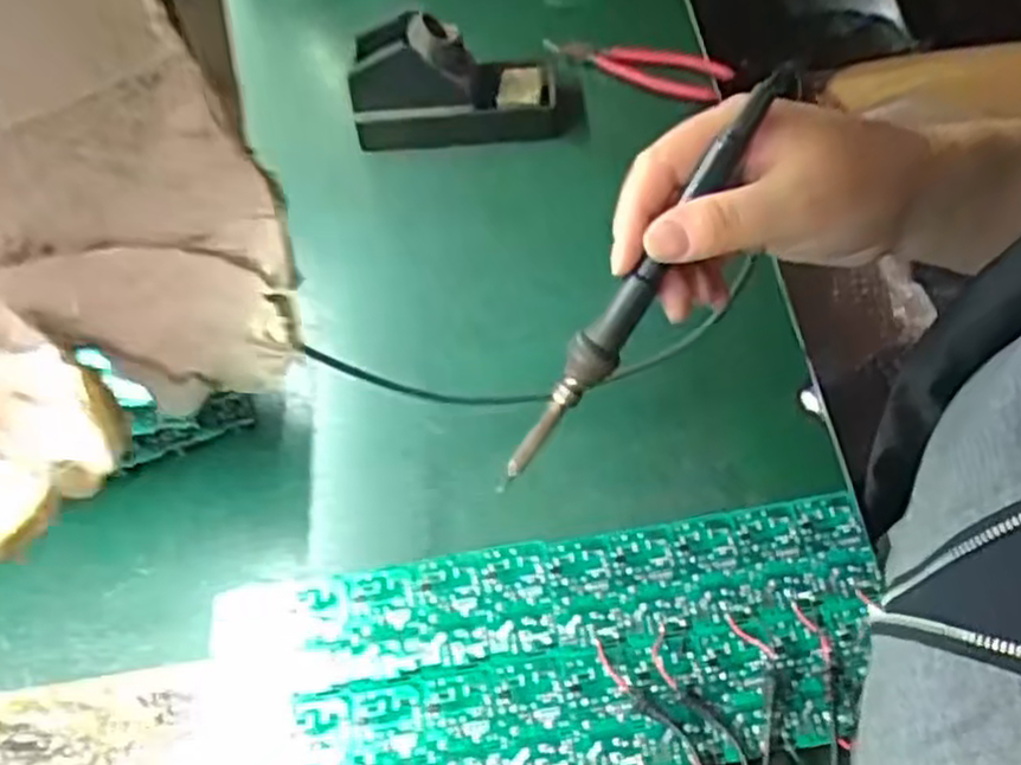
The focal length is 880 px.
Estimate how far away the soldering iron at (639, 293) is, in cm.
38.0
